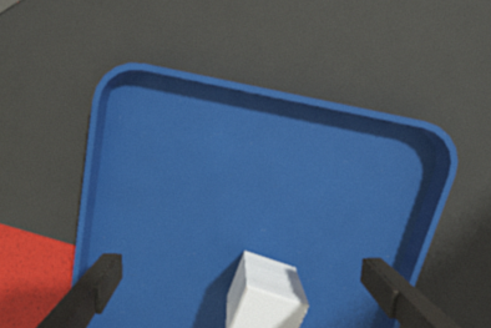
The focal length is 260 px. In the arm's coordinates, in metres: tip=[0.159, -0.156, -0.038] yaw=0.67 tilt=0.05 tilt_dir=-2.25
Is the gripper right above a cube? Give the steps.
Cube: at (264, 304)
Spot straight below the gripper: (239, 222)
Gap right in the picture ~ 0.013 m
Gap up in the picture ~ -0.027 m
Picture right, in the arm's axes = (cos(yaw), sin(yaw)) = (cos(0.67), sin(0.67)) = (0.784, 0.621)
Picture up, in the arm's axes = (-sin(yaw), cos(yaw)) = (-0.621, 0.784)
Move = gap right * picture right + gap up * picture up = 0.013 * (0.784, 0.621) + (-0.027) * (-0.621, 0.784) = (0.027, -0.013) m
New position = tip + move = (0.159, -0.156) + (0.027, -0.013) = (0.186, -0.169) m
Length of the move = sqrt(0.027**2 + (-0.013)**2) = 0.030 m
Lined up (within 0.02 m)? 0.030 >= 0.02, so no
